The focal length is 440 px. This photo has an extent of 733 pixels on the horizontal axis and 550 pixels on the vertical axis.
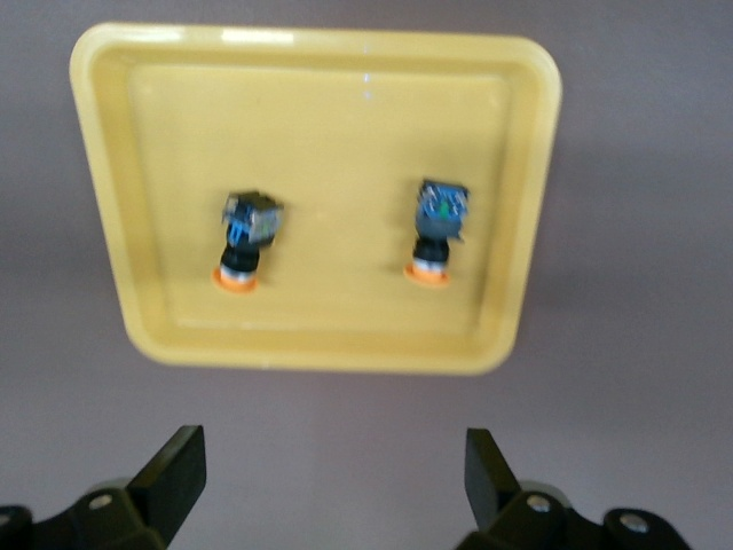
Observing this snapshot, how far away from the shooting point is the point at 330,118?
0.333 metres

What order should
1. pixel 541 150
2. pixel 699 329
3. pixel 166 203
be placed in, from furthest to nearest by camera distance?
pixel 699 329
pixel 166 203
pixel 541 150

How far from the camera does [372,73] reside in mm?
319

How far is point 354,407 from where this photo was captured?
441 millimetres

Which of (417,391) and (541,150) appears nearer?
(541,150)

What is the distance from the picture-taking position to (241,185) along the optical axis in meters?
0.354

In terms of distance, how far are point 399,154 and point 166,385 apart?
1.028 ft

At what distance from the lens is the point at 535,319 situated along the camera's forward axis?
40.0cm

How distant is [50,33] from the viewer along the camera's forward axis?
1.020ft

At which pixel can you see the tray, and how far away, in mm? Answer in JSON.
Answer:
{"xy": [332, 138], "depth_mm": 339}

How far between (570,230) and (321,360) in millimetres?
240

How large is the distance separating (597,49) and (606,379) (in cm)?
29.3

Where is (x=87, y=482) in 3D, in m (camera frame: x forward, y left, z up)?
(0.487, 0.313, -0.229)

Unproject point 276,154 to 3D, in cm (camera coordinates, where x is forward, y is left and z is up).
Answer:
(34.4, 7.2, 9.5)

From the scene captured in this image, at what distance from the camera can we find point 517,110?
0.327 meters

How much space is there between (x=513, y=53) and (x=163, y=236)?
0.999 ft

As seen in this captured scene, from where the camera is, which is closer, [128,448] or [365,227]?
[365,227]

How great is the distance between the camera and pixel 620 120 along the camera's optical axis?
33.1 centimetres
